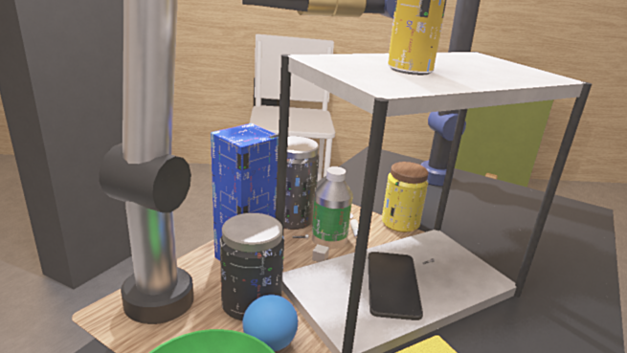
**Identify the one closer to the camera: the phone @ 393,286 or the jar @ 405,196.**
the phone

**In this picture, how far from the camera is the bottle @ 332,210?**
755 millimeters

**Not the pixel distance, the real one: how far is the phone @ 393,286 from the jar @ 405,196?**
202 millimeters

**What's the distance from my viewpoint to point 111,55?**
1782 millimeters

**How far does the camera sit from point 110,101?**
1826 millimeters

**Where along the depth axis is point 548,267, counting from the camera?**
777 millimeters

